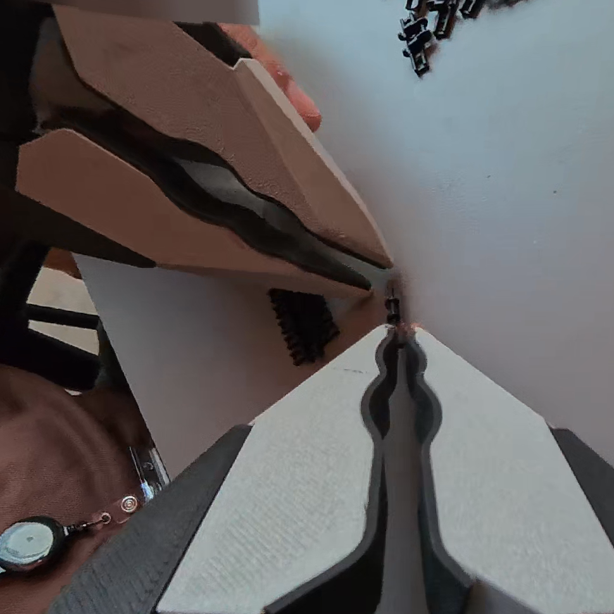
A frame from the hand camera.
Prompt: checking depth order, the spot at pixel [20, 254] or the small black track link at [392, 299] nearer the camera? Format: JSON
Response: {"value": "small black track link at [392, 299]"}

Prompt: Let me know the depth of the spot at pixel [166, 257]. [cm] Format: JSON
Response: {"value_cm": 16.3}

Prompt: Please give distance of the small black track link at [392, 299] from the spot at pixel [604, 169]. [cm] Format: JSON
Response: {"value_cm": 6.8}

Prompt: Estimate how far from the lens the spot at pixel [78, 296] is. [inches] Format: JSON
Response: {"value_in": 65.3}

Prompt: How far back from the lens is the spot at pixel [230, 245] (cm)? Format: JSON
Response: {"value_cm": 15.6}

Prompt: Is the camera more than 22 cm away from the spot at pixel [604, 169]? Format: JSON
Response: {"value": false}

